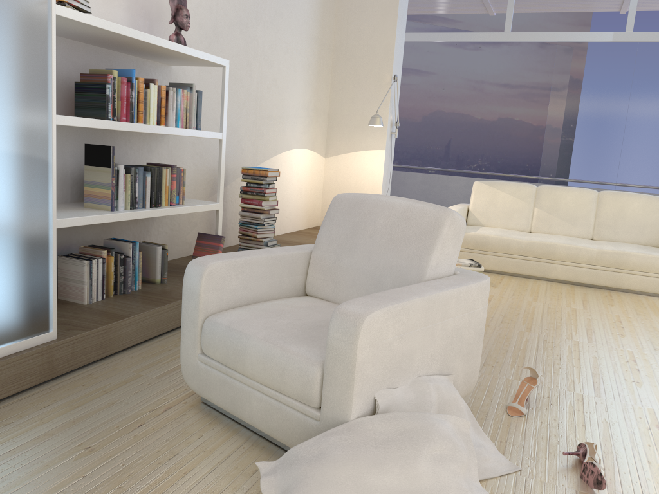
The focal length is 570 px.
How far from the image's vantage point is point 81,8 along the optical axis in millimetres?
2665

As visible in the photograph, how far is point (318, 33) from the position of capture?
5932 mm

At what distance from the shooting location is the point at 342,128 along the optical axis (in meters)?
6.42

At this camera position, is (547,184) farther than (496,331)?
Yes

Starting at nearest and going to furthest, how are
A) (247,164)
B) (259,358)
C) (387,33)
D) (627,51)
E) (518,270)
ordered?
(259,358) < (247,164) < (518,270) < (387,33) < (627,51)

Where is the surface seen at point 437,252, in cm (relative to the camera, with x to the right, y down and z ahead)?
(42, 2, 221)

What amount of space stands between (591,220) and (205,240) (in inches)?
151

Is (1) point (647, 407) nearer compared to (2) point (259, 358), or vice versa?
(2) point (259, 358)

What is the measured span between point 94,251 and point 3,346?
93 centimetres

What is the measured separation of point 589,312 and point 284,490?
3341 mm

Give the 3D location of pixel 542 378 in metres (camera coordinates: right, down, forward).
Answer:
(1.06, 0.65, 2.83)

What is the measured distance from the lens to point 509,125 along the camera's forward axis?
13.9 meters

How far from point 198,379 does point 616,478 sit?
5.08 ft

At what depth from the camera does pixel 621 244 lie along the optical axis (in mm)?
5284

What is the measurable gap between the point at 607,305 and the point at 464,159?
9623 millimetres

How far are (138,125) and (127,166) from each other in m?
0.25

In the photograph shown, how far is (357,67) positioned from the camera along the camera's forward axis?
6265 millimetres

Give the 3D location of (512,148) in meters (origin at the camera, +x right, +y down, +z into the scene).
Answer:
(4.51, -2.43, 14.06)

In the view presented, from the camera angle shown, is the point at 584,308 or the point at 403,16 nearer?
the point at 584,308

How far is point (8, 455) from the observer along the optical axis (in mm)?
1811

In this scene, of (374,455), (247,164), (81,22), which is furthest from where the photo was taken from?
(247,164)

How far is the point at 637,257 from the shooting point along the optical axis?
4.94 metres

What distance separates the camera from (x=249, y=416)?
2.04m
